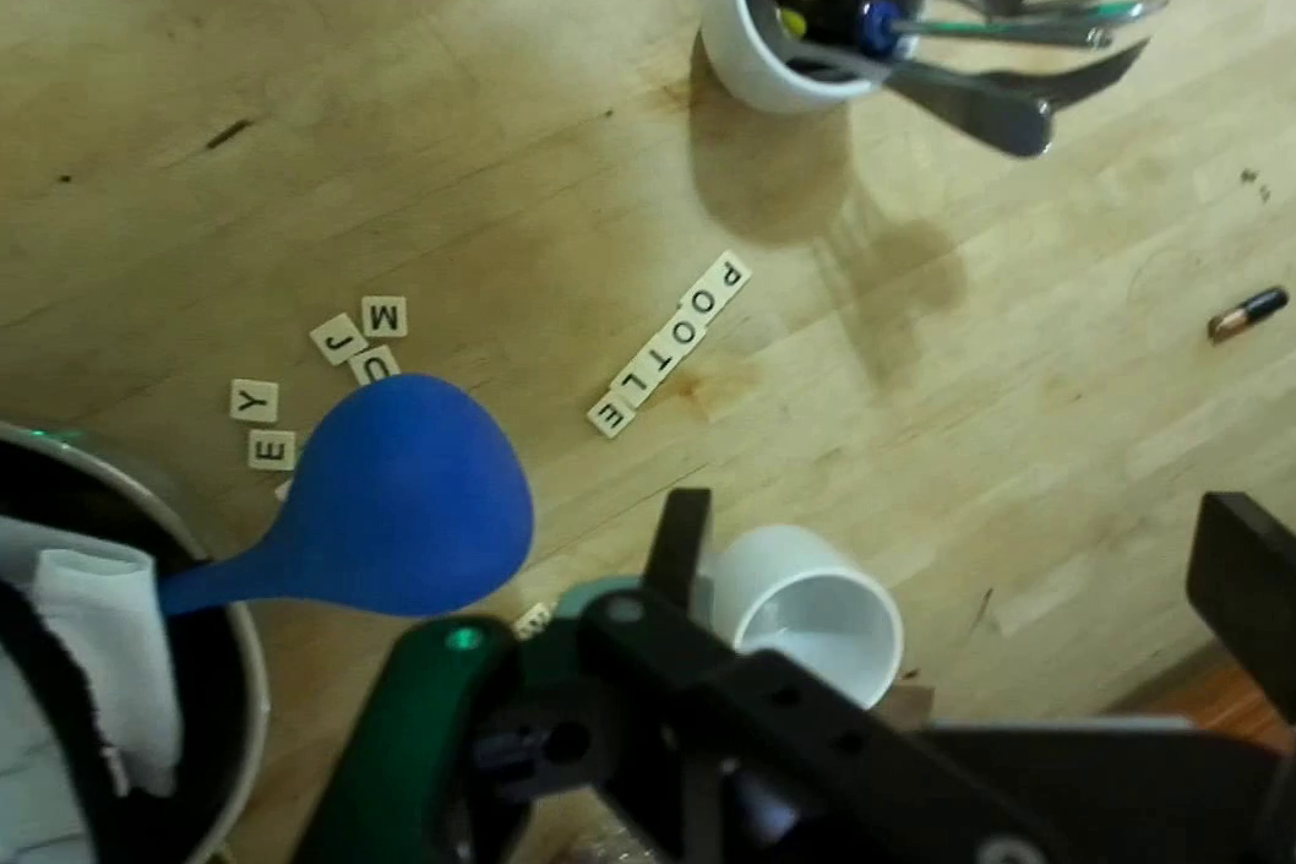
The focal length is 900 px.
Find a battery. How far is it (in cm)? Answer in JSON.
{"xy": [1251, 314], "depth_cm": 54.9}
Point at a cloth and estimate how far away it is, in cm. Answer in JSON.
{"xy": [27, 770], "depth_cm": 30.6}
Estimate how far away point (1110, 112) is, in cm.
50.7
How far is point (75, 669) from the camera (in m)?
0.284
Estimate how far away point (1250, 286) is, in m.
0.555
